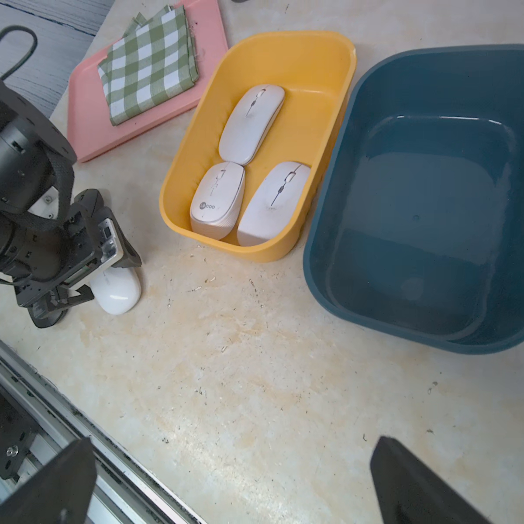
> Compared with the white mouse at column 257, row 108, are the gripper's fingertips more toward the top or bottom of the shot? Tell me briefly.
The gripper's fingertips are closer to the bottom edge than the white mouse at column 257, row 108.
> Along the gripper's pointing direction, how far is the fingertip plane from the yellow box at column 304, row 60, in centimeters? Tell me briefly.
Looks like 34.9 centimeters.
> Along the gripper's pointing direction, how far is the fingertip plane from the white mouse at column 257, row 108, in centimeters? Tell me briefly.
Looks like 33.3 centimeters.
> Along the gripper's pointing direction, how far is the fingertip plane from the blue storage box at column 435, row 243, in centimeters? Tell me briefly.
Looks like 19.5 centimeters.
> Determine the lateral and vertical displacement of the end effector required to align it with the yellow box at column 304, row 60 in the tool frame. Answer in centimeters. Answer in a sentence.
It's 7.6 centimeters right and 14.4 centimeters up in the gripper's frame.
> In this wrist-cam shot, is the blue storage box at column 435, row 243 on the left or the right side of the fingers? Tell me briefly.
My answer: right.
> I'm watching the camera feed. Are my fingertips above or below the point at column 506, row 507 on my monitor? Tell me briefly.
The fingertips appear above the point at column 506, row 507 in the image.
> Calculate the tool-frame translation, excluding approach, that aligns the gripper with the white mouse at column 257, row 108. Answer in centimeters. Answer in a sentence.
Shift 2.2 centimeters right and 9.8 centimeters up.
